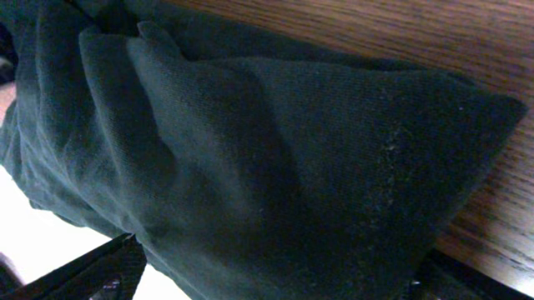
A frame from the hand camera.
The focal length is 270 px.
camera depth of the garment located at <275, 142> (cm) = 7.6
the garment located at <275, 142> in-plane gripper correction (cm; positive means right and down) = +0.3, -4.1
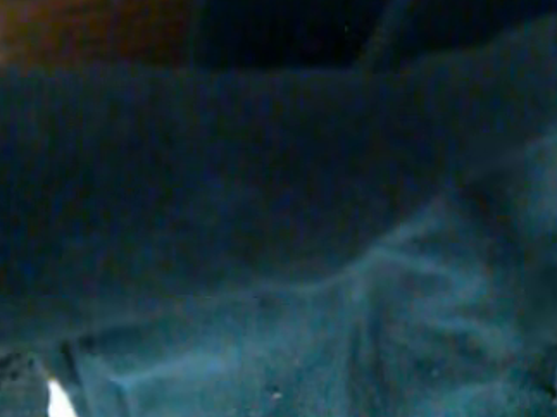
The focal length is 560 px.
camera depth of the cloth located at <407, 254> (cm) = 9.4
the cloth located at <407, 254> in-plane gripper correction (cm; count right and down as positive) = +1.8, -1.8
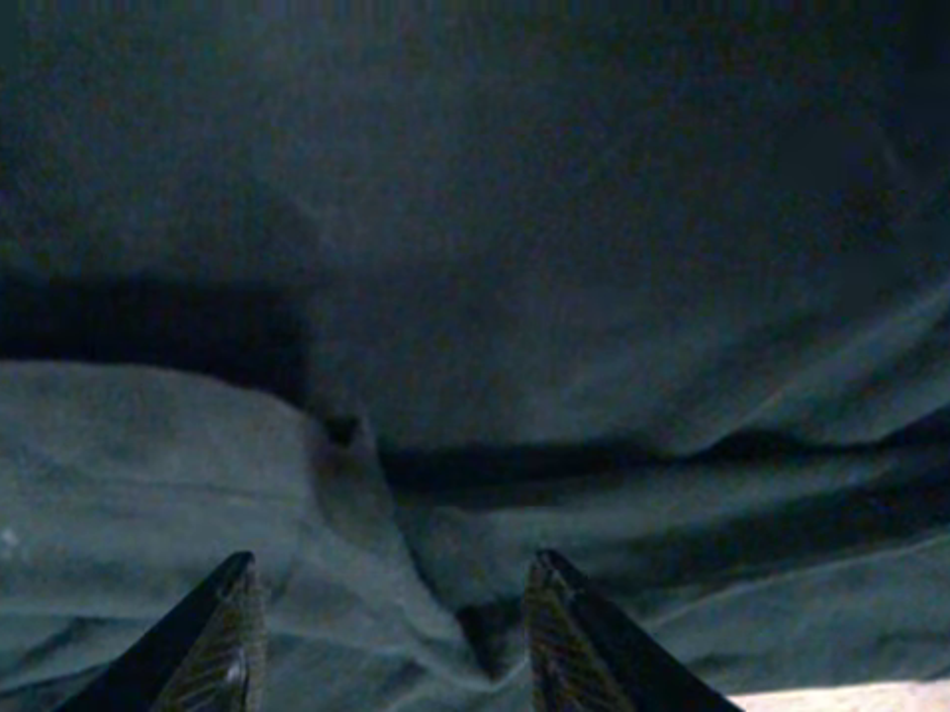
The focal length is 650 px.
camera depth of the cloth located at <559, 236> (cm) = 14.0
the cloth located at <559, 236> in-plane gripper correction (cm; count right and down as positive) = +3.5, -3.4
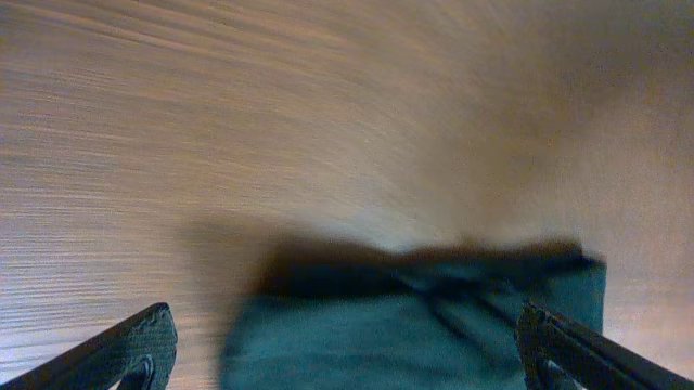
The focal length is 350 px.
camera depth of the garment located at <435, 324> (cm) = 22.3
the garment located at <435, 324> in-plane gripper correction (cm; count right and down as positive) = +5.6, +10.0
